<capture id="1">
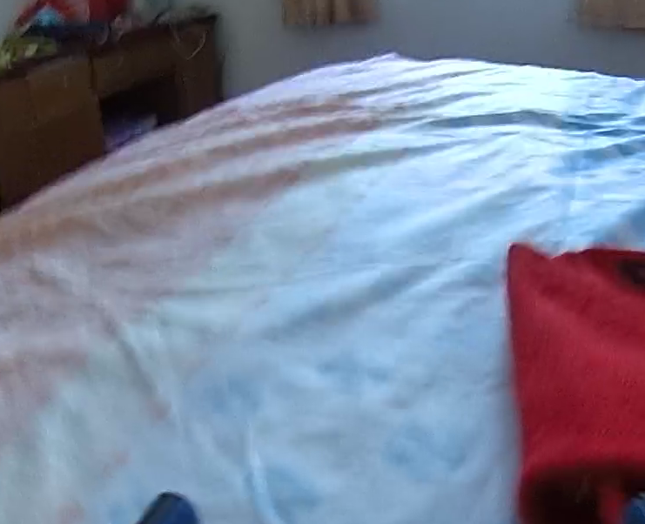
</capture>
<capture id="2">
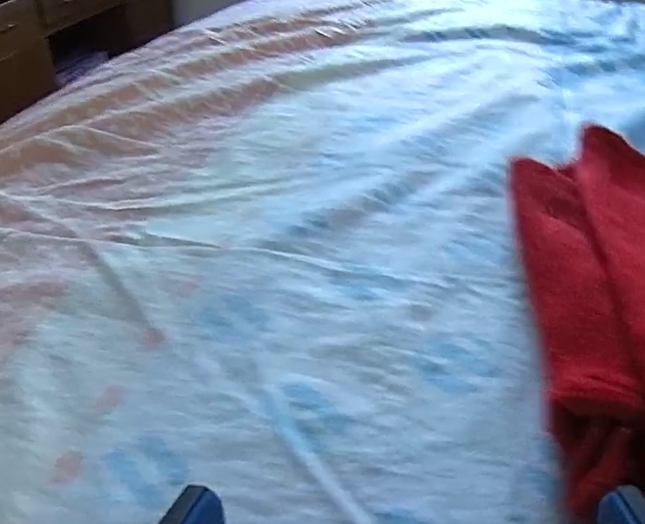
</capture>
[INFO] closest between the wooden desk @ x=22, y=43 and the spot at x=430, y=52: The spot at x=430, y=52.
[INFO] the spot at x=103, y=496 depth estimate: 5.5 inches.
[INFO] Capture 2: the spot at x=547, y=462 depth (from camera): 5.3 inches.
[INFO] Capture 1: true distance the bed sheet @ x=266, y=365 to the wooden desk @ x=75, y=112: 63.4 inches.
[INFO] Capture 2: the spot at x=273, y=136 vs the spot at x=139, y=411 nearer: The spot at x=139, y=411.
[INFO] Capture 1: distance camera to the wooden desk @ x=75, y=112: 60.6 inches.
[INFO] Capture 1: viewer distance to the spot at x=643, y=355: 7.2 inches.
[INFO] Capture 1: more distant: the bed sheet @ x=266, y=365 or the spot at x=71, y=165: The spot at x=71, y=165.
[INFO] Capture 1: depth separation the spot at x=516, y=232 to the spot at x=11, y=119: 42.3 inches.
